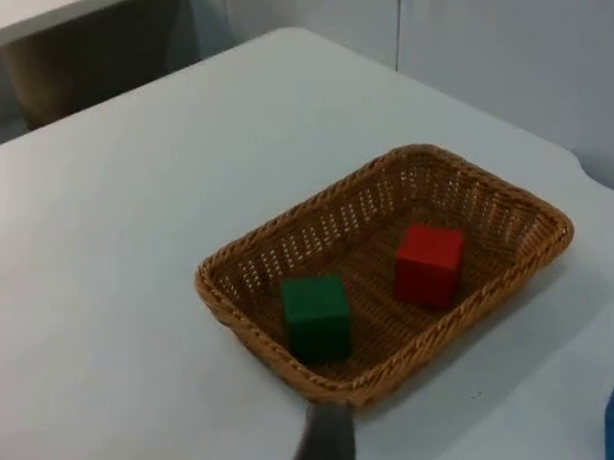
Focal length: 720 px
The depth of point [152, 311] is 65 centimetres.
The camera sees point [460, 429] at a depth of 54 centimetres.
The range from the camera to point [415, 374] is 58 centimetres.
